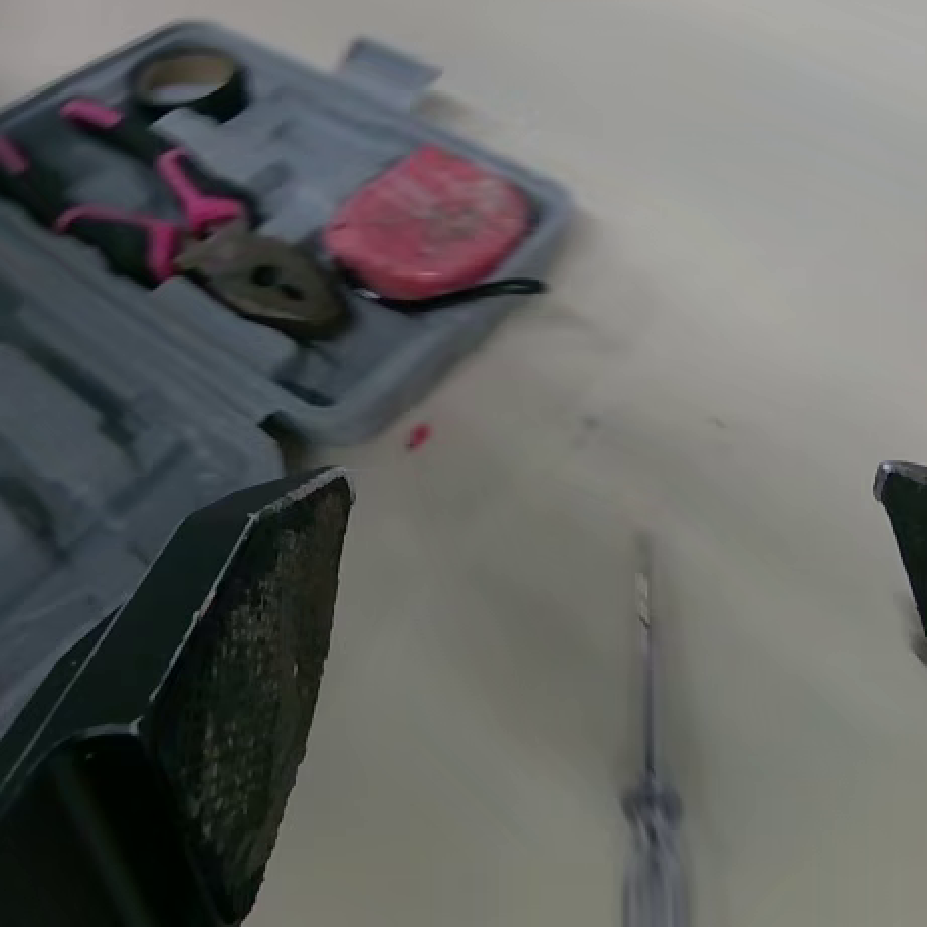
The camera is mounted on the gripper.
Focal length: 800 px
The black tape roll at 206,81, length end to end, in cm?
4.4 centimetres.
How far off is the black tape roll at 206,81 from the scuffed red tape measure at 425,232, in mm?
138 millimetres.
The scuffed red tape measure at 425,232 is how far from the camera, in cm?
24.9 centimetres.
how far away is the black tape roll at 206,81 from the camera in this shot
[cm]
31.1 centimetres.
